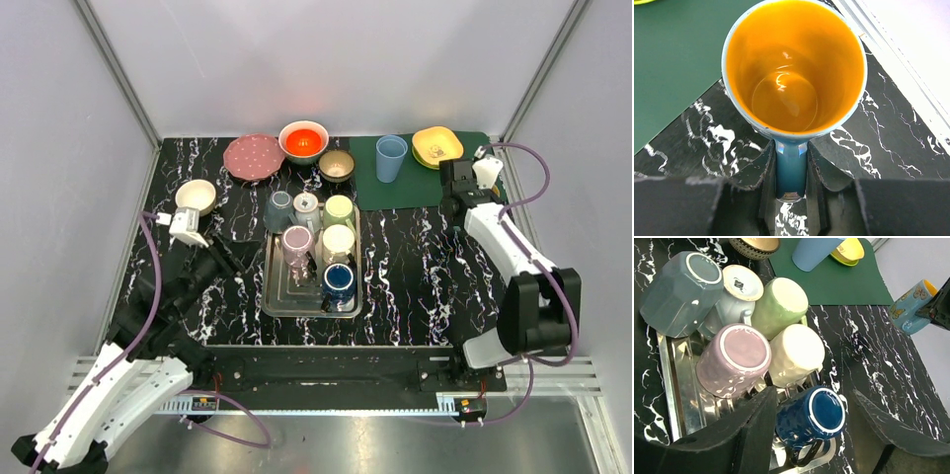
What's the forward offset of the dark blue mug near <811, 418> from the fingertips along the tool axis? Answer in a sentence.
That'd be 9.8 centimetres.
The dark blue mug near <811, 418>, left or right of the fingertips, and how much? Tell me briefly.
Around 0.7 centimetres to the left.
